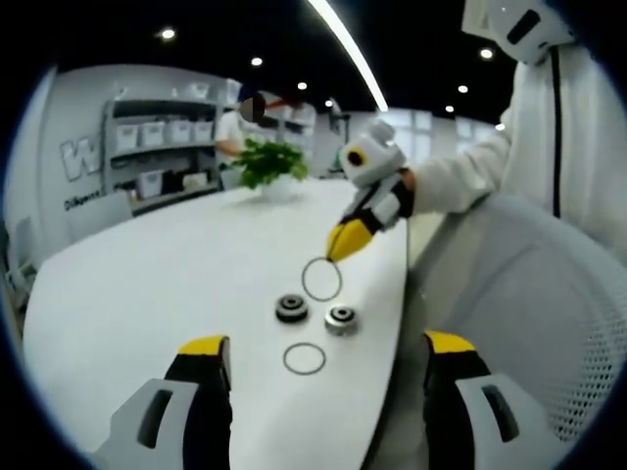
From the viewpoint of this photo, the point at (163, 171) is one hundred seventy-two centimetres away.
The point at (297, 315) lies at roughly twenty-four centimetres from the camera.
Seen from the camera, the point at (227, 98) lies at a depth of two hundred fifteen centimetres.
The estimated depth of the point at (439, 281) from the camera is twenty-eight centimetres.
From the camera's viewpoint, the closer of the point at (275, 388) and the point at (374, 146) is the point at (275, 388).
